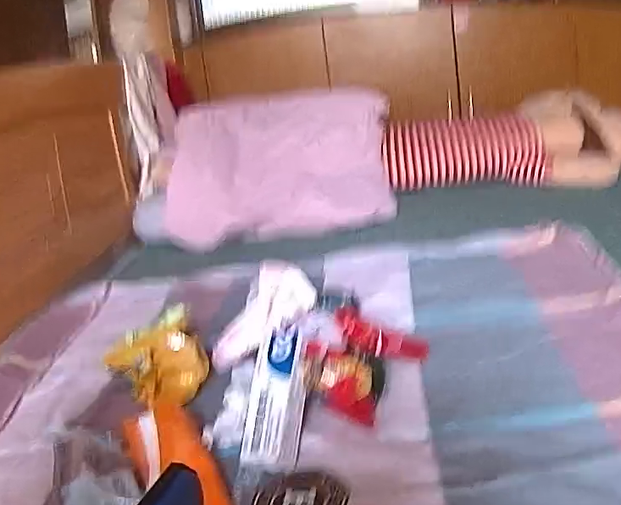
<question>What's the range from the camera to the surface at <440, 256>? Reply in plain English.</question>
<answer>About 79.5 cm from the camera.</answer>
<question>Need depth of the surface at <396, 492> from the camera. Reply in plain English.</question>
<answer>37.4 cm or so.</answer>
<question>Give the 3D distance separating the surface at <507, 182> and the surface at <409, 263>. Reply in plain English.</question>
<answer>It comes to 50.2 cm.</answer>
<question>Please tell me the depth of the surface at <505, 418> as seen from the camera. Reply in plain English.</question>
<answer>Its depth is about 42.3 cm.</answer>
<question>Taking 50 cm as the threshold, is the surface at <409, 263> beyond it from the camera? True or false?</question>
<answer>True</answer>
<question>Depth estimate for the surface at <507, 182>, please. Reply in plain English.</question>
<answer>It's 115.0 cm away.</answer>
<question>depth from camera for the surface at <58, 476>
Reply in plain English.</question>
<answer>About 46.6 cm.</answer>
